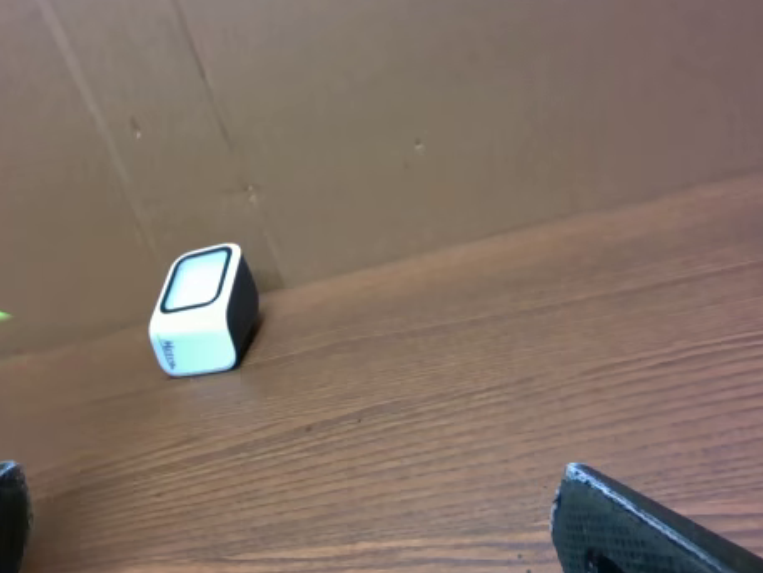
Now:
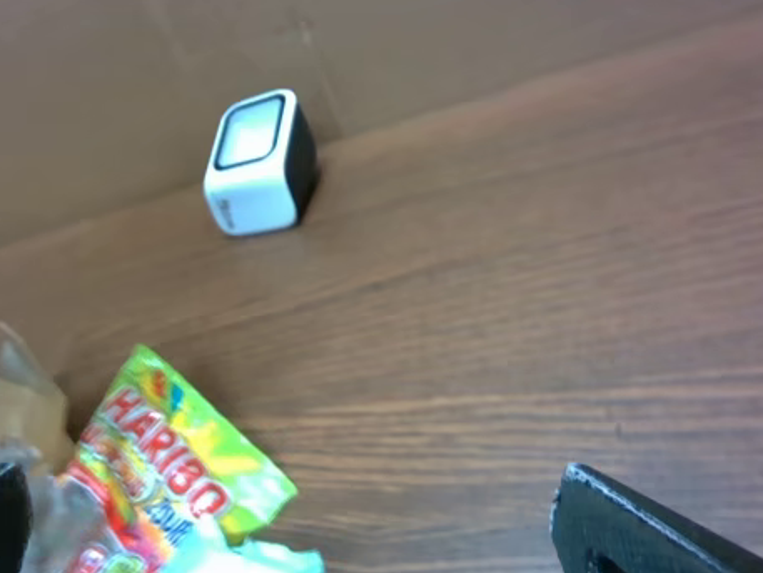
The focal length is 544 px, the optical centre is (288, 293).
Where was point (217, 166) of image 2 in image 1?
[164, 309]
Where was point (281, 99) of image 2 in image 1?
[227, 251]
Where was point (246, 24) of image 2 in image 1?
[200, 185]
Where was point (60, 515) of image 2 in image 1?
out of view
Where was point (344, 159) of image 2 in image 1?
[285, 307]
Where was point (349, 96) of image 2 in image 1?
[291, 251]
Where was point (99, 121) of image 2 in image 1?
[53, 260]
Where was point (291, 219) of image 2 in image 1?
[231, 362]
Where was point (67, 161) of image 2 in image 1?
[16, 295]
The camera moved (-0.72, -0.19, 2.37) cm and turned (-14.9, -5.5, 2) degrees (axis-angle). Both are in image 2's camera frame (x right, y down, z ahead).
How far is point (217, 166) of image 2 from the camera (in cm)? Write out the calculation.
Same point in image 1: (164, 309)
Lens distortion: small
Without the rotation = (164, 309) rotated by (14.9, 5.5, -2) degrees = (214, 170)
Shift in y = 170 - 166 = 4 px, too small to triangulate
Estimated depth: about 51.9 cm
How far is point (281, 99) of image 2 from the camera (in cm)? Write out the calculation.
Same point in image 1: (227, 251)
Lens distortion: small
Without the rotation = (227, 251) rotated by (14.9, 5.5, -2) degrees = (274, 104)
Shift in x = 274 - 281 = -7 px, too small to triangulate
Estimated depth: about 52.0 cm
